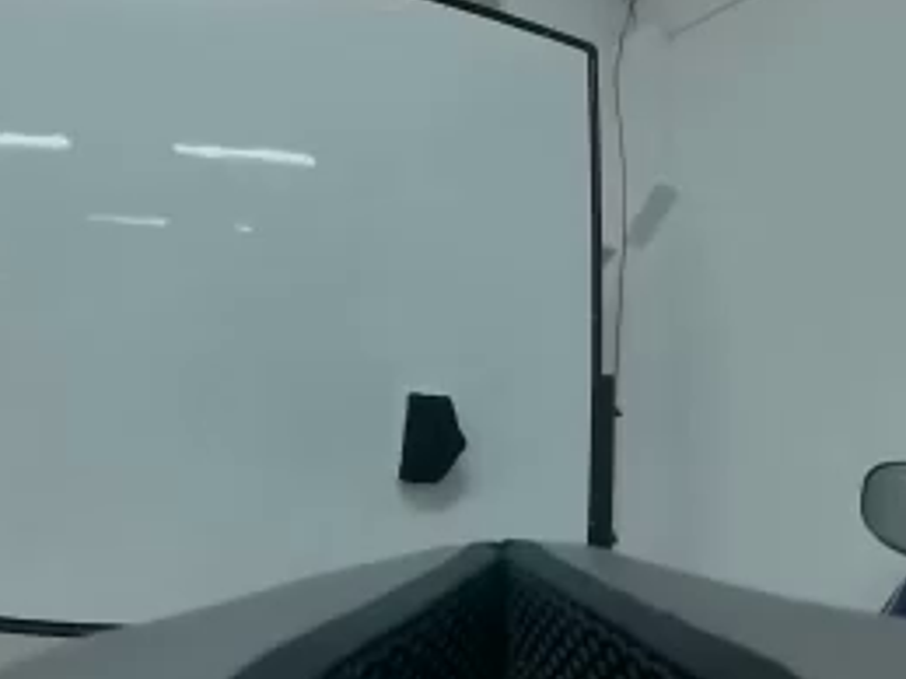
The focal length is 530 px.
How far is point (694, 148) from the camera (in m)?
1.403
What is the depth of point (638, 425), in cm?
142.8
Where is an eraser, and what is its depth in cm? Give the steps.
Location: (432, 435)
Opposite edges: (432, 393), (432, 484)
Size in the image = 484 − 393 = 91 px
Physical size ≈ 11.5 cm
Distance from the camera = focal length × physical size ÷ size in the image = 530 × 11.5 ÷ 91 = 67.0 cm
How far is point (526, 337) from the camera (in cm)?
74.7
